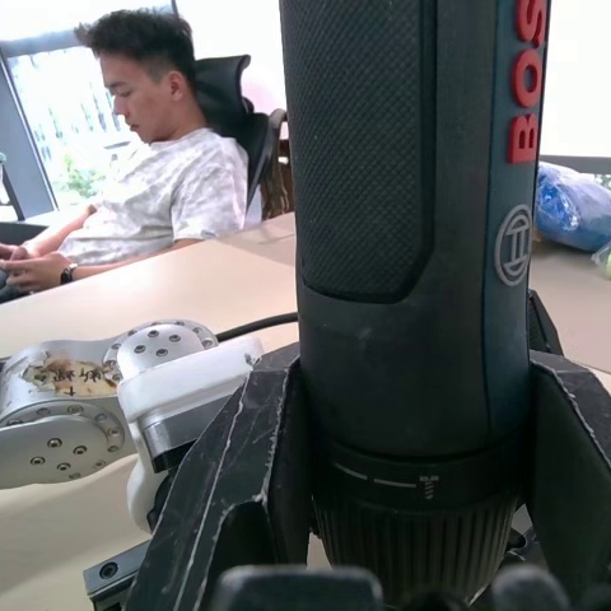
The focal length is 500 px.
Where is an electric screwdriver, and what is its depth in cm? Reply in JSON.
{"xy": [415, 94], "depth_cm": 5.8}
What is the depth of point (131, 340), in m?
0.257
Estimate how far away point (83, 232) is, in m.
1.112
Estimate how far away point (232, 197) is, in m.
1.063
